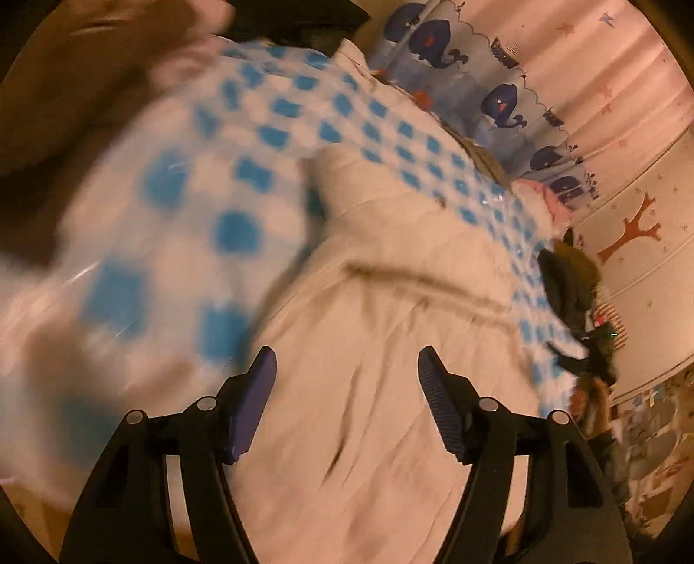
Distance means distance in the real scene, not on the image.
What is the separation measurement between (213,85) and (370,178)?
25.8cm

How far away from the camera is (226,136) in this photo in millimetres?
293

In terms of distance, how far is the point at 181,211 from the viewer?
20.3 cm

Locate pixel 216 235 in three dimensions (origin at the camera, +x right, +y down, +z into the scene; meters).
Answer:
(-0.126, -0.048, 0.240)

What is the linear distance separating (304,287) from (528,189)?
154.9cm

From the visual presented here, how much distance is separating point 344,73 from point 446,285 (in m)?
0.608

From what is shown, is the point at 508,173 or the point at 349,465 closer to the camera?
the point at 349,465

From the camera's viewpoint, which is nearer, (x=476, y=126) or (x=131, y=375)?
(x=131, y=375)

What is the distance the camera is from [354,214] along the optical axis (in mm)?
321

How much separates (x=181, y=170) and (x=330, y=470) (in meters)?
0.302

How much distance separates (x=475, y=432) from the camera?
67 millimetres

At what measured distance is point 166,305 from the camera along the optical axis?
181 millimetres

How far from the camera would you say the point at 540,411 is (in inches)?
17.01

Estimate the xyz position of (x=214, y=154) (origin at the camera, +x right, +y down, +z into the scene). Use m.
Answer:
(-0.154, -0.155, 0.265)

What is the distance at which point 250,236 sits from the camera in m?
0.276

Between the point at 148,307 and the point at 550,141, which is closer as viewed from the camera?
the point at 148,307

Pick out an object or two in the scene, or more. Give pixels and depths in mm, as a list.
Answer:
- blue-and-white checked cloth (182,208): 205 mm
- whale-print fabric (477,87): 801 mm
- cream quilted padded jacket (391,347): 284 mm
- dark garment (564,278): 795 mm

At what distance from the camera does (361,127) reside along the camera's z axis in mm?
579
